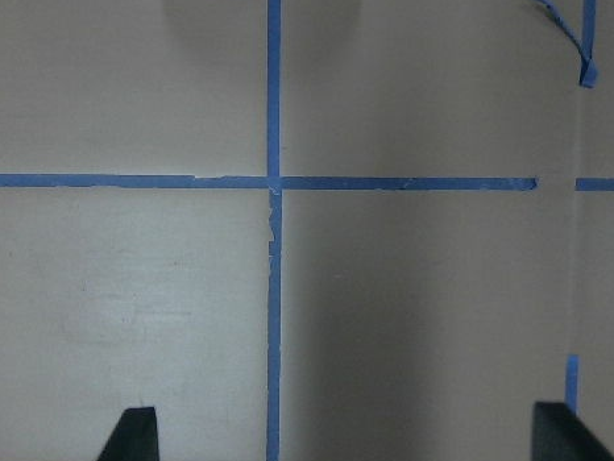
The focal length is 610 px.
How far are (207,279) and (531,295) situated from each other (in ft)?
0.85

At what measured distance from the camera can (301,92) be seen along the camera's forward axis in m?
0.47

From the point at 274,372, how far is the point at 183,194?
161 millimetres

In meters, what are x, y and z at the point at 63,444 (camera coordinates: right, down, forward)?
(-0.198, 0.174, 0.503)

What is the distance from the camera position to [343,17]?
468 millimetres

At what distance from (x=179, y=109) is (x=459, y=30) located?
0.23 metres

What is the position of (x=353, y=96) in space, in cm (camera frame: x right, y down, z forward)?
(3.7, -10.5, 47.6)

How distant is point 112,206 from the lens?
18.93 inches

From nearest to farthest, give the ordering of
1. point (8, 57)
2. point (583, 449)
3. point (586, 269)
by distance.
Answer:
point (583, 449) → point (8, 57) → point (586, 269)

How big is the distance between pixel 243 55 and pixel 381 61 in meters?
0.11

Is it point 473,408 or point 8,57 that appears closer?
point 8,57

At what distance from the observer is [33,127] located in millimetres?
472

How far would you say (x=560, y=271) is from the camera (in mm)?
496

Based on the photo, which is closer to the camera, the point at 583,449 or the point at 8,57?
the point at 583,449

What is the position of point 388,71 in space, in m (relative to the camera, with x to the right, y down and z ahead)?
(0.063, -0.124, 0.474)

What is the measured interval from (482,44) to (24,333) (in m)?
0.43

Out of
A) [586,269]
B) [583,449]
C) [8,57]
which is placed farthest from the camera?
[586,269]

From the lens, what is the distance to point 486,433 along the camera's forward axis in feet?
1.68

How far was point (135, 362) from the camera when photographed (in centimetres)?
49.6

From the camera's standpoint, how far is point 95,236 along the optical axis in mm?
483

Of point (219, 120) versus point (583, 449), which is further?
point (219, 120)

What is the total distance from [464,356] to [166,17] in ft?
1.18

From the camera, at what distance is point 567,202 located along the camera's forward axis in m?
0.49
